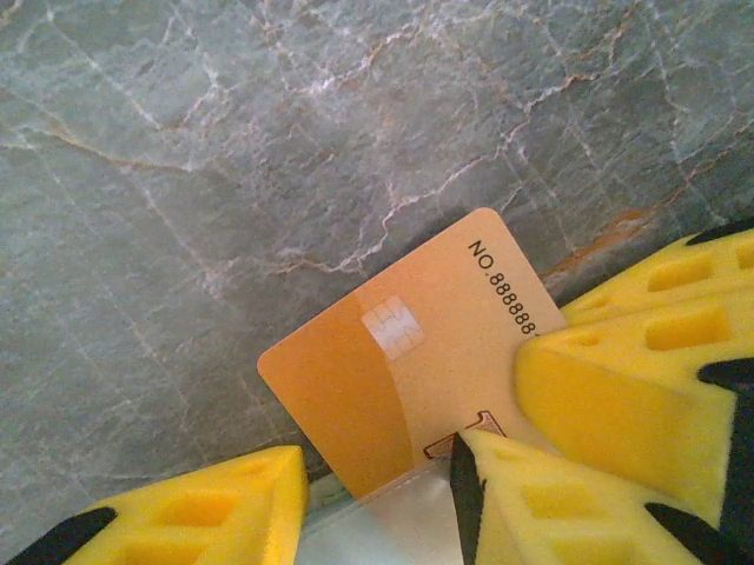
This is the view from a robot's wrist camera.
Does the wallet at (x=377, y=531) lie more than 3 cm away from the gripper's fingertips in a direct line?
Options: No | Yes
No
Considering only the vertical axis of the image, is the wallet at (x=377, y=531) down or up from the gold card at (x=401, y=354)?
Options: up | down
down
